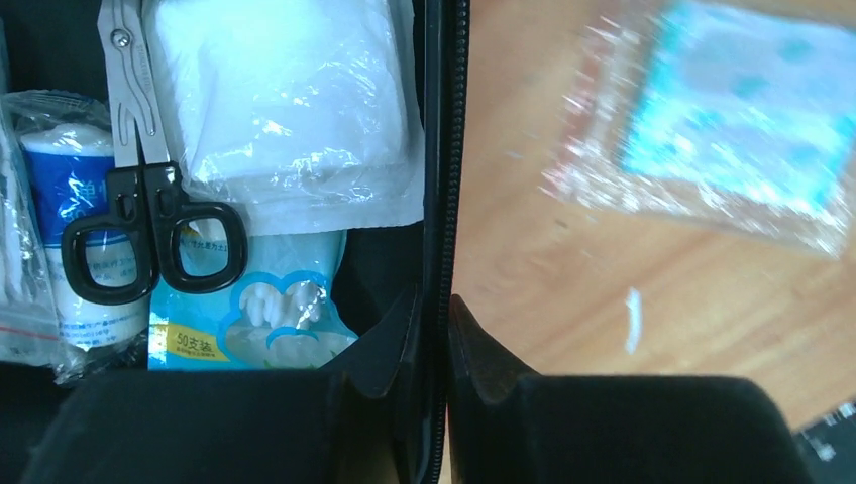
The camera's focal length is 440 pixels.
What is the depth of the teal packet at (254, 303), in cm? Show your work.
Physical span ≈ 6.2 cm
Opposite edges: (151, 310), (329, 299)
Apparent span = √((329 − 151)² + (310 − 299)²) = 178 px
Distance = focal length × physical span ÷ apparent span = 440 × 6.2 ÷ 178 = 15.3 cm
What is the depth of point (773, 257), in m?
0.195
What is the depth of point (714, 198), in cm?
18.5
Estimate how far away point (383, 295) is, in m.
0.186
